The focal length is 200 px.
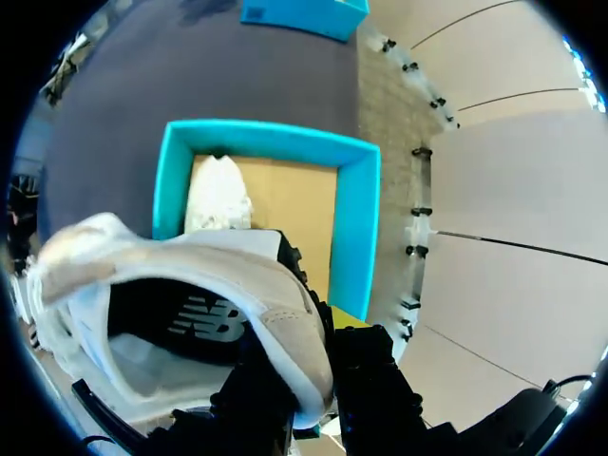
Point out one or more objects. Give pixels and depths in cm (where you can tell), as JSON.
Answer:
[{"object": "open shoebox", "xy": [356, 218], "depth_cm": 32.7}, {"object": "shoe", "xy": [181, 275]}]

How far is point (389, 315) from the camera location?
5.082 feet

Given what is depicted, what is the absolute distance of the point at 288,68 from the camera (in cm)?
33.6

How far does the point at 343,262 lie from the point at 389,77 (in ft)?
6.144

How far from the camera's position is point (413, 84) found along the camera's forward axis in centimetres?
143.7

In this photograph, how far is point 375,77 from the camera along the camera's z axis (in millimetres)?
1284

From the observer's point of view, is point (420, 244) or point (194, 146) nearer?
point (194, 146)

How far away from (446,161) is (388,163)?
1.633 feet

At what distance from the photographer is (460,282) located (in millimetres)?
1153

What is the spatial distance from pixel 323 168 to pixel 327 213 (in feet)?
0.297

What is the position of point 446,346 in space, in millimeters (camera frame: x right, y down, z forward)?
(1042, 911, 1183)

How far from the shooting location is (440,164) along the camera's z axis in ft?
4.375

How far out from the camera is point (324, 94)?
37.4cm

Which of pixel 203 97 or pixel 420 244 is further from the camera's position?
pixel 420 244

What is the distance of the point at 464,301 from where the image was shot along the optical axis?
3.609 ft

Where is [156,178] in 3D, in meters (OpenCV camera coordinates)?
(-0.306, -0.106, 0.278)

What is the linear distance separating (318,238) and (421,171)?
60.41 inches

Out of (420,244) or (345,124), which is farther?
(420,244)
